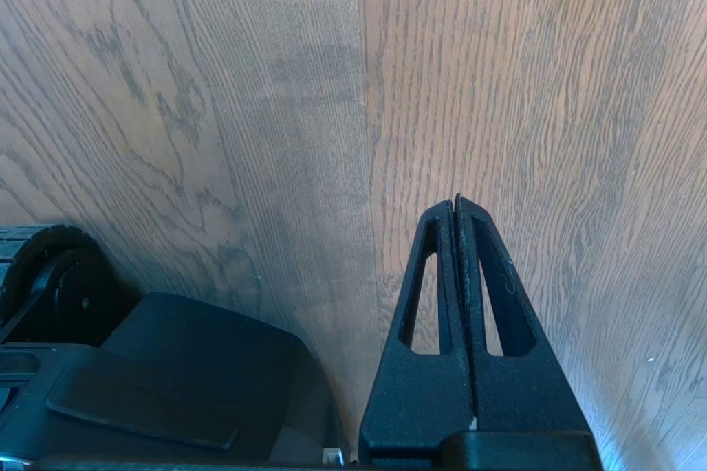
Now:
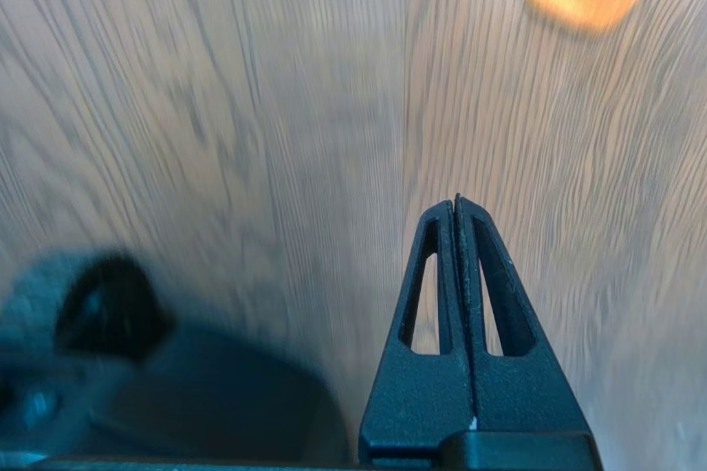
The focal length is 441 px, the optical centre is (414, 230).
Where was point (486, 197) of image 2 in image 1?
[455, 144]
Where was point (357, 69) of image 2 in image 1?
[306, 9]
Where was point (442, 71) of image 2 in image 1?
[400, 8]
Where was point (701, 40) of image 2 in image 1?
out of view
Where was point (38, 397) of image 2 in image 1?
out of view
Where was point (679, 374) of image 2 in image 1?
[650, 308]
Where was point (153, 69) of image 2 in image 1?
[68, 17]
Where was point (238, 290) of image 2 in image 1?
[202, 257]
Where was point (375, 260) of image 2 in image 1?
[343, 217]
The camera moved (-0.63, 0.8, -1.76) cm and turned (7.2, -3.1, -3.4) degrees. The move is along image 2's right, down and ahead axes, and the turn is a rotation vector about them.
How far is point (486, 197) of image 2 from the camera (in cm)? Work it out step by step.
Same point in image 1: (455, 144)
Lens distortion: small
Corrected for the turn = (455, 144) rotated by (-7.2, 3.1, 3.4) degrees = (482, 203)
Parallax in y = 203 − 197 = 6 px, too small to triangulate
Estimated depth ≈ 42.5 cm
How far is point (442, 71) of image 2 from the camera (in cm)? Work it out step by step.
Same point in image 1: (400, 8)
Lens distortion: small
Corrected for the turn = (400, 8) rotated by (-7.2, 3.1, 3.4) degrees = (435, 74)
Parallax in x = 435 − 442 = -7 px, too small to triangulate
Estimated depth ≈ 36.7 cm
